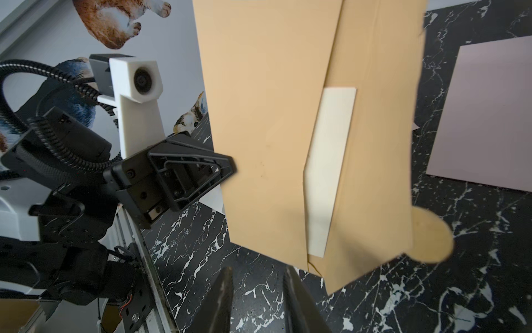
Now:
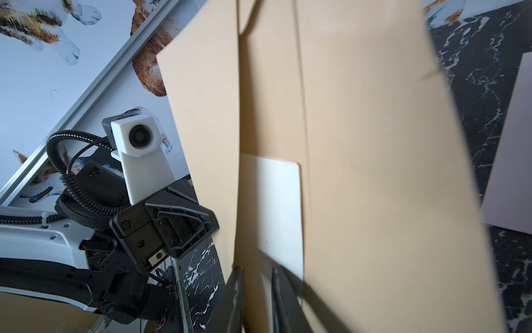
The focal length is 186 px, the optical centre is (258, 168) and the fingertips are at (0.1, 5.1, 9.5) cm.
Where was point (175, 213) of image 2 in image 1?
[186, 161]
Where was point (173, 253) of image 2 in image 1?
[175, 206]
